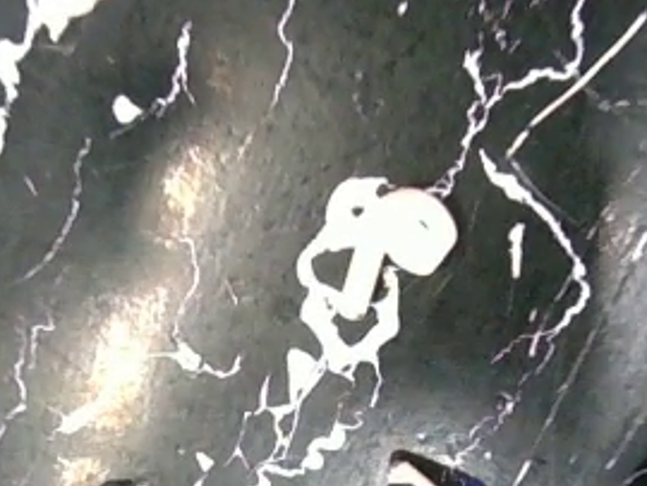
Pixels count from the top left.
> What depth does the camera see the spot at (168, 446) at (mm)? A rough figure will do. Leave out the unit.
221
> In three-dimensional space, how far apart are the spot at (401, 276) and the spot at (212, 403) (mm)? A rough figure will do. Leave out the unit.
54
> What's the camera depth reading for the spot at (197, 118) (mm)? A rough figure will do. Leave out the unit.
211
> how far apart the spot at (197, 118) and the spot at (168, 446)
Measure in mm. A rough figure will do. Leave out the unit.
77
> How far back from the lens is the spot at (401, 276) (mm)? A rough figure will do. Leave out the unit.
207
> Can you tell how far the spot at (216, 302) is from the camera (mm)? A rough figure will do. Leave out the unit.
215
> What is the depth value of the spot at (51, 190) (mm)? A rough figure will do. Leave out the unit.
219
> If you measured straight from the spot at (593, 278) to the spot at (216, 302) with a ruler, what would you get (mm)? A rough figure will do. Leave out the unit.
82
